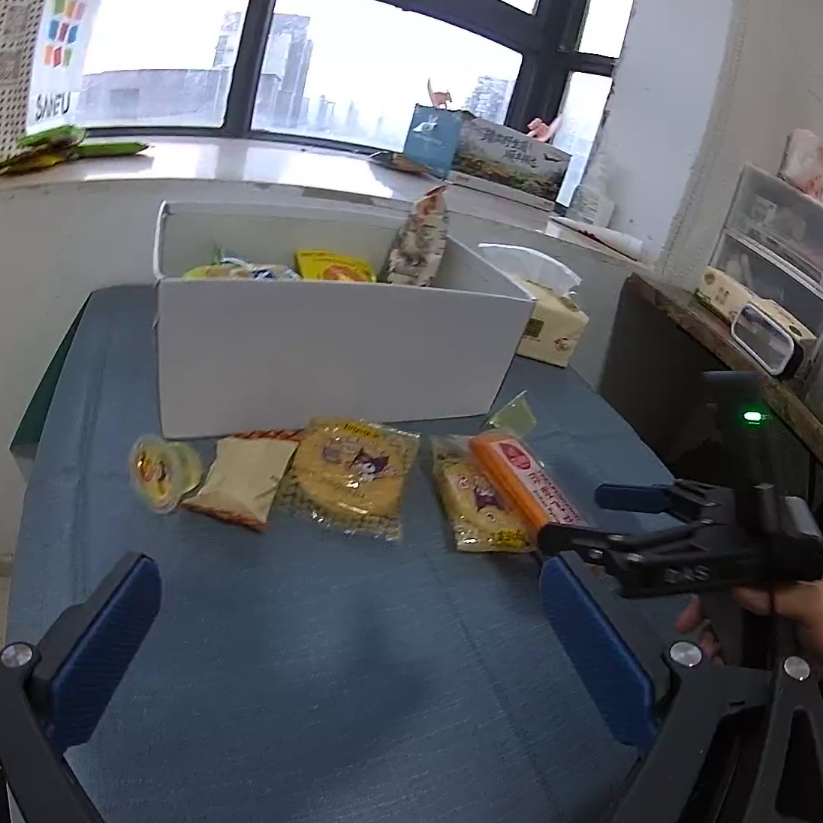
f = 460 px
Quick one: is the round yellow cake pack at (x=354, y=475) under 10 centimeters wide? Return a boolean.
True

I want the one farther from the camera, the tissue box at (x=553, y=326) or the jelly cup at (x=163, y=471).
The tissue box is further.

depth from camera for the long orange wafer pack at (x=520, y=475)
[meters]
Maybe 0.310 meters.

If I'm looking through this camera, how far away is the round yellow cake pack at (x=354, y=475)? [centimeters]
Somewhere near 29.6 centimeters.

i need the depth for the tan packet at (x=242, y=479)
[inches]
Roughly 10.7 inches from the viewpoint.

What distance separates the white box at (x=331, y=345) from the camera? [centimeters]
About 30.6 centimeters.

